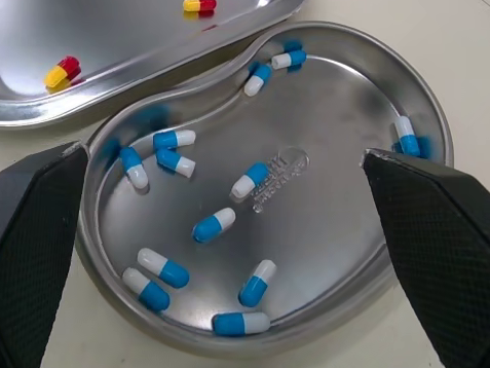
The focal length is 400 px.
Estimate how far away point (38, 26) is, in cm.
21.9
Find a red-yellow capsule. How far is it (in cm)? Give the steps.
Position in the image: (206, 4)
Edge pixels: (183, 5), (216, 3)
Apparent size = sqrt((216 - 183)^2 + (5 - 3)^2) = 33 px
Physical size ≈ 1.9 cm
Depth = focal length * physical size / apparent size = 400 * 1.9 / 33 = 23.0 cm
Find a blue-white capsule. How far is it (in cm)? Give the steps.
Position in the image: (254, 288)
Edge pixels: (244, 306), (271, 261)
Apparent size = sqrt((271 - 244)^2 + (306 - 261)^2) = 52 px
Physical size ≈ 2.0 cm
Depth = focal length * physical size / apparent size = 400 * 2.0 / 52 = 15.4 cm
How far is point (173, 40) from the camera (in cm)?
22.6
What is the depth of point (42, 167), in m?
0.078
